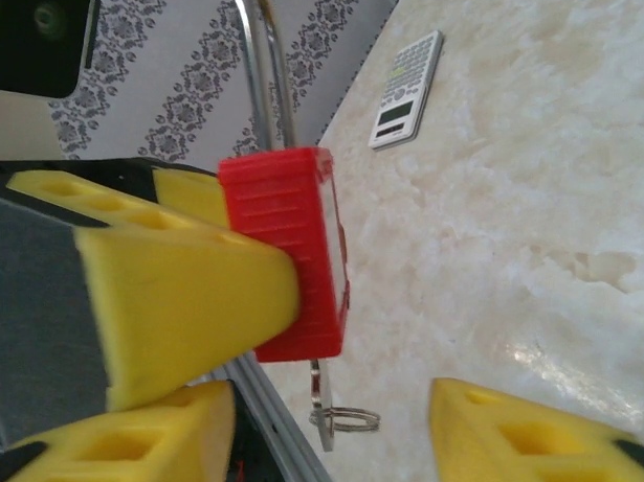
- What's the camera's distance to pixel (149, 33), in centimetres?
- Pixel (149, 33) sits about 63.8cm away.
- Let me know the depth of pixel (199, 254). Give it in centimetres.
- That's 7.4cm.
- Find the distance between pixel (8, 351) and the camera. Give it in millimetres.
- It's roughly 78mm from the lens.
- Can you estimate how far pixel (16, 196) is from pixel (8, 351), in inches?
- Approximately 1.2in.
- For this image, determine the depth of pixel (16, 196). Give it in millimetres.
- The camera is 77mm from pixel (16, 196).
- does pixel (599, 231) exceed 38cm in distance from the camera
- No
